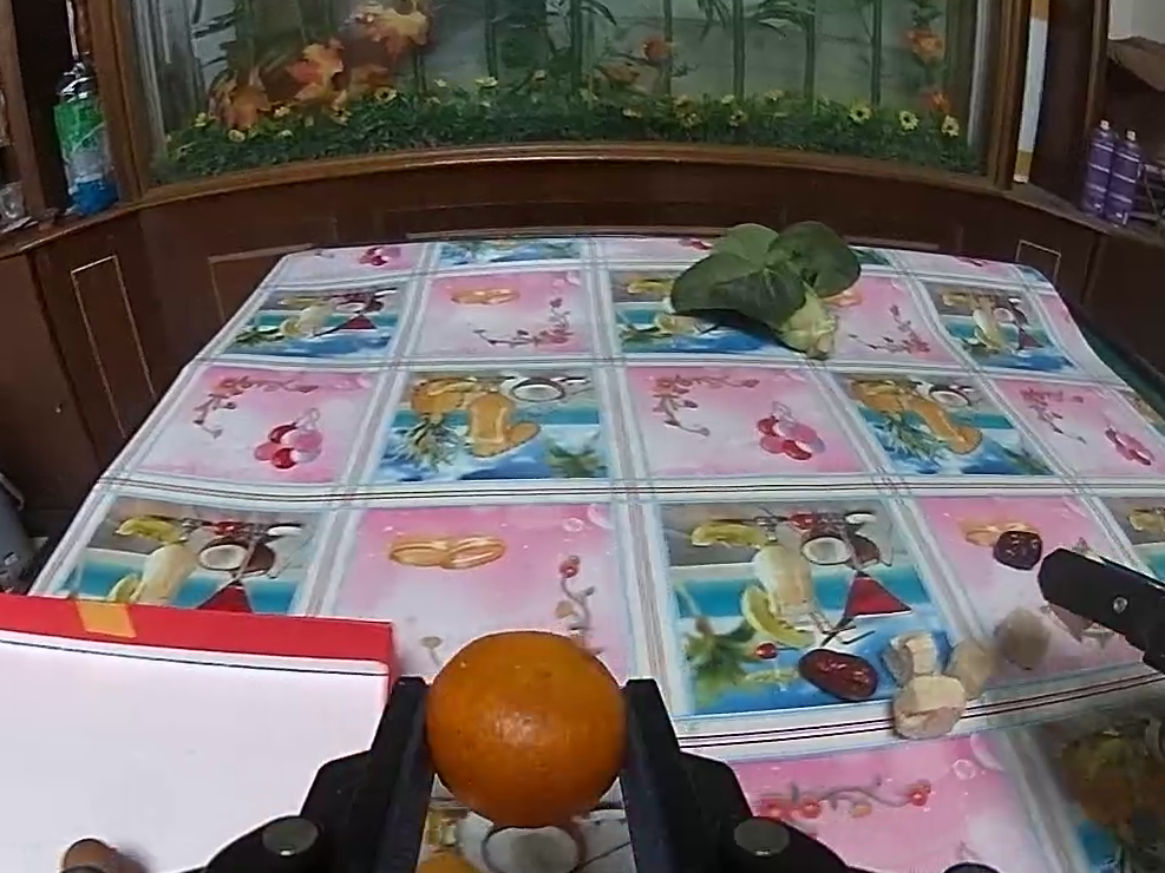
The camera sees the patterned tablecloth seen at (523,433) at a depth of 41.2 centimeters.
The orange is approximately 3.0 centimeters in width.
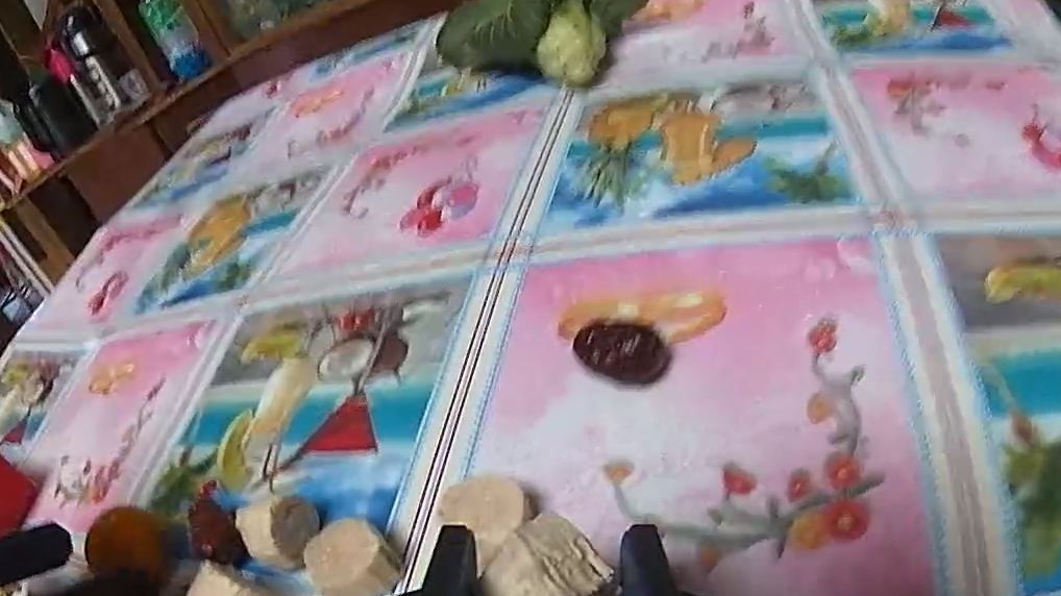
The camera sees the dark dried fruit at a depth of 17.6 centimeters.
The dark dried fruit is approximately 1.8 centimeters in width.
